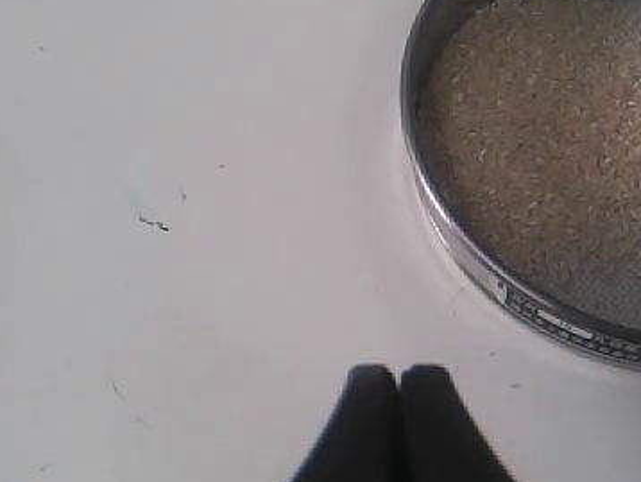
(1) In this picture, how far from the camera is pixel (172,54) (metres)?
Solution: About 0.409 m
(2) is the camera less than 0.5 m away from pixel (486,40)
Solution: Yes
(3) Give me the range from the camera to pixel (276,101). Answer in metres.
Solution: About 0.393 m
